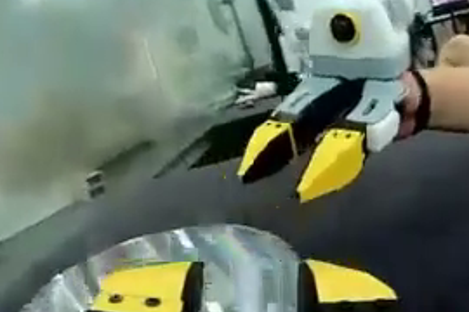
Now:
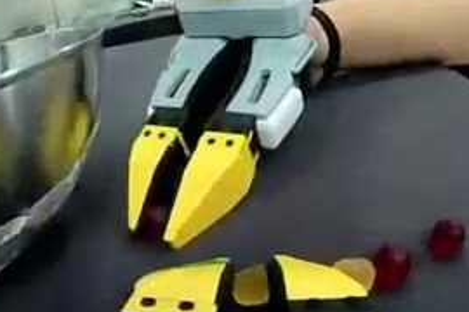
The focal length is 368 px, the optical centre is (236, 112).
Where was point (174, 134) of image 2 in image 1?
moved
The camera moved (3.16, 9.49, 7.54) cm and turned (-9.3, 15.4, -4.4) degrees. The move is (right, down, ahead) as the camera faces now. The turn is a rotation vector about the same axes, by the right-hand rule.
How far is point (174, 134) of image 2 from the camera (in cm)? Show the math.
Same point in image 1: it moved, so can't triangulate
Depth by eye: about 18.5 cm
